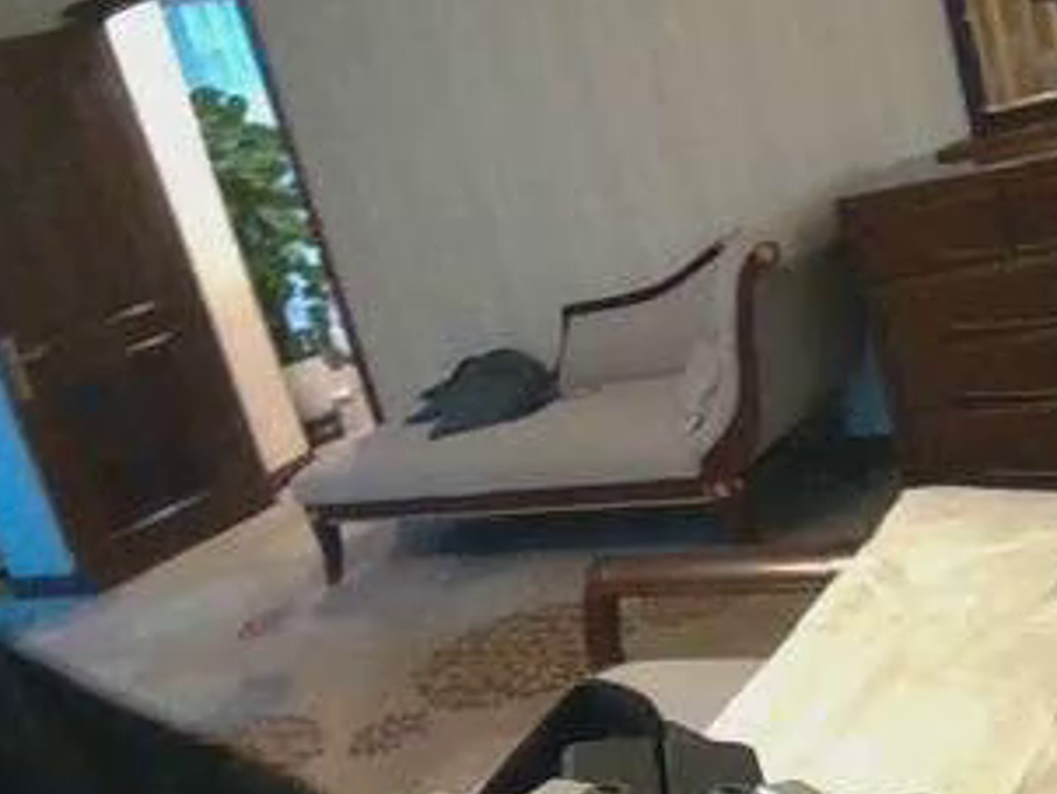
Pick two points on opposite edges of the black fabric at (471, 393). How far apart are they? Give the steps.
Physical size ≈ 46.8 cm
Edges: (418, 407), (550, 373)
Size in pixels = √((550 - 418)² + (407 - 373)²) = 136 px
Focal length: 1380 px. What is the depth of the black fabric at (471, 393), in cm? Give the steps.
Depth = focal length · physical size / size in pixels = 1380 · 46.8 / 136 = 474.9 cm
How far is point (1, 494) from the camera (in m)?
5.151
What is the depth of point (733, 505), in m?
3.501
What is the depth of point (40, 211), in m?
4.994
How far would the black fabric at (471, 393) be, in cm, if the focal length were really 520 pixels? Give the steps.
Depth = focal length · physical size / size in pixels = 520 · 46.8 / 136 = 178.9 cm
